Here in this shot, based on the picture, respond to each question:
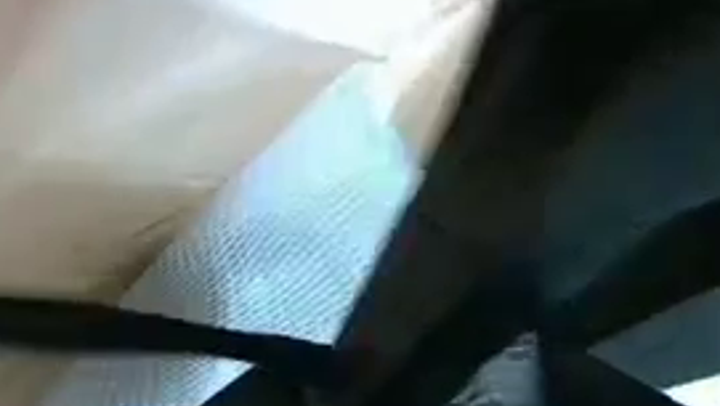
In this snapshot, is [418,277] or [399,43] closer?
[418,277]

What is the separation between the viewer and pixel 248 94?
8.93 inches

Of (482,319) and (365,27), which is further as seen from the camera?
(365,27)

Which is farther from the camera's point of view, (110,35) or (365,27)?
(365,27)

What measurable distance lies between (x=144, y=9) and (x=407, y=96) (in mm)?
159

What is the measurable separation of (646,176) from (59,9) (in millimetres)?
109

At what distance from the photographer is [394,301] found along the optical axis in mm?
113

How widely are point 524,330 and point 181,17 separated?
0.12m

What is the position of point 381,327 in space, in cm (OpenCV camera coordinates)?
(0.3, 1.6, 11.3)

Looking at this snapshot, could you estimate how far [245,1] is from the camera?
20.9cm

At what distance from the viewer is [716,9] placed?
0.323 ft

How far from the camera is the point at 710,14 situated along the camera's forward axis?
9.9cm

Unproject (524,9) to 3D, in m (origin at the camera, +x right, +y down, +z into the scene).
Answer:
(0.023, -0.027, 0.122)

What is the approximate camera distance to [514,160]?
10.9 centimetres

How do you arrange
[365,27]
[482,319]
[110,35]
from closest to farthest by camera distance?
[482,319], [110,35], [365,27]

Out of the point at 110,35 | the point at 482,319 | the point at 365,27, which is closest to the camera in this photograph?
the point at 482,319

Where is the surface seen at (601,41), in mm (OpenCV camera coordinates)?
(30, -20, 107)

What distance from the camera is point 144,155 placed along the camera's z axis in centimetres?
19.8

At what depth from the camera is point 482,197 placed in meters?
0.11

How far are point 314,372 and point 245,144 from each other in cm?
12.8

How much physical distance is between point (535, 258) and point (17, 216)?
110mm

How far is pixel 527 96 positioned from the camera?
4.44 inches
